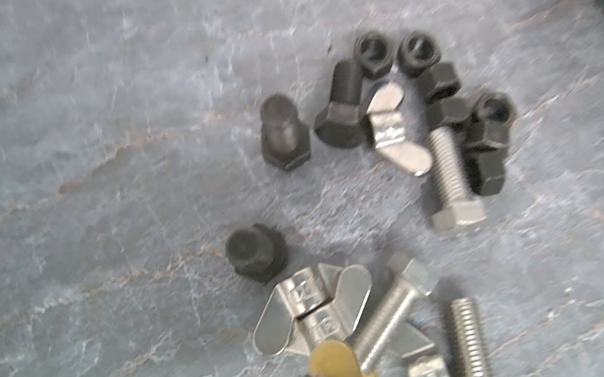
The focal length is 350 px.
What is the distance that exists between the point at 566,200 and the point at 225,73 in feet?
0.64

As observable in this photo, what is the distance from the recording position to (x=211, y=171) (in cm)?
18.8

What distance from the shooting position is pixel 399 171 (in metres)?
0.18

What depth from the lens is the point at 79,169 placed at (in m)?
0.19

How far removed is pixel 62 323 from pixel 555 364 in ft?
0.76

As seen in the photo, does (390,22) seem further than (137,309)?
Yes

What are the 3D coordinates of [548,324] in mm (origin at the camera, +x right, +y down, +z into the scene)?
(124, 64, 160)

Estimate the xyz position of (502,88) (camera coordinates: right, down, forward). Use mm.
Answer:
(116, -54, 191)

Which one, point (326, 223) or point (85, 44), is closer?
point (326, 223)

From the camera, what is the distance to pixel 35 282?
0.592 ft

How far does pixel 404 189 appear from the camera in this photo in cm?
18.0

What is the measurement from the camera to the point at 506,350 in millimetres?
158

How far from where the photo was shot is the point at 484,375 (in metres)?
0.14

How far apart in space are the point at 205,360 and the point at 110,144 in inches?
4.38

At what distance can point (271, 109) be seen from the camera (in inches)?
5.92

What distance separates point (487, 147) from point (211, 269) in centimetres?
14.6

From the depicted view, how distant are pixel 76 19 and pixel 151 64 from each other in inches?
1.88

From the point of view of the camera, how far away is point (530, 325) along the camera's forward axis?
160 mm

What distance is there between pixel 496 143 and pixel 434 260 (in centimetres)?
6.2

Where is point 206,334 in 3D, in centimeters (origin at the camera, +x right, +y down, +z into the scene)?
(-4.3, 6.3, 17.0)
